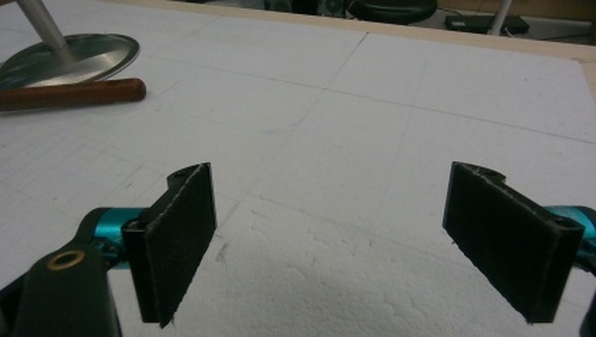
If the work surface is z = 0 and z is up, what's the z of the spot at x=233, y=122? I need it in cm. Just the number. 0.0
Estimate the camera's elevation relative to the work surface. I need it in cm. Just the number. 13.6
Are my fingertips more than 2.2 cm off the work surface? yep
